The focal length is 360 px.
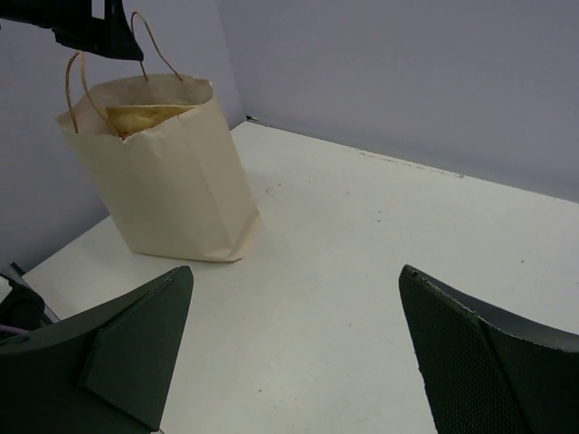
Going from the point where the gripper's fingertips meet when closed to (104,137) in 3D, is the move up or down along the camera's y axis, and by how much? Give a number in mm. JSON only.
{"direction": "up", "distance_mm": 132}

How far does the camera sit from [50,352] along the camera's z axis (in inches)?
2.53

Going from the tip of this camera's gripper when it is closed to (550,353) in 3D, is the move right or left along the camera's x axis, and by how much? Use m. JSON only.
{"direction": "right", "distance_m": 0.044}

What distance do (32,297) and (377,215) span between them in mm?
586

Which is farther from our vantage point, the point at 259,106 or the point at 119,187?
the point at 259,106

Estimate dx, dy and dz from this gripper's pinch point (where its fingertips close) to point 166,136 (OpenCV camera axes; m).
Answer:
(-0.174, -0.134, 0.330)

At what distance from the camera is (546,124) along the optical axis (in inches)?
24.67

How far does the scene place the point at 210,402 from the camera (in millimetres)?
482

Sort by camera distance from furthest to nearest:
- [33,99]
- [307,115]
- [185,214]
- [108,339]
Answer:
[307,115]
[33,99]
[185,214]
[108,339]

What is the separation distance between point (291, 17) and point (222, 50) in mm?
266

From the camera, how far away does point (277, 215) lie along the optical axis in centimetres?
74.5

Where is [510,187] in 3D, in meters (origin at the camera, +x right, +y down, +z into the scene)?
(0.421, -0.069, 0.694)

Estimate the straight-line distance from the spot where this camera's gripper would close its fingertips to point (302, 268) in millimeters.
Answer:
483

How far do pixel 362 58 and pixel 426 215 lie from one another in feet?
1.216

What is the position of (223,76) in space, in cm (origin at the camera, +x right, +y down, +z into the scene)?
(-21.1, -42.3, 102.5)

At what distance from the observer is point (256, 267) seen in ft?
2.130

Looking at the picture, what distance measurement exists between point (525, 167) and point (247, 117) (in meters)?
0.788

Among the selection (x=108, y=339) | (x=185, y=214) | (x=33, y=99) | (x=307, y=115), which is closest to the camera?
(x=108, y=339)

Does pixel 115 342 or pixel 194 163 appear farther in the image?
pixel 194 163

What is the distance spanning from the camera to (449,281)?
0.560 m

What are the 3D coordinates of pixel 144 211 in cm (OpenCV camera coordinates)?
(-25.2, -1.9, 58.7)

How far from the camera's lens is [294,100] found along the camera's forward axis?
0.967 meters

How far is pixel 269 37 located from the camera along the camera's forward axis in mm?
885

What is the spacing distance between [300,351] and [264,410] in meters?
0.092

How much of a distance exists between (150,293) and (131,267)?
661 millimetres

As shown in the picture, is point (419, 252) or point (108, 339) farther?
point (419, 252)

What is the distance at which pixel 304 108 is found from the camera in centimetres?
96.0
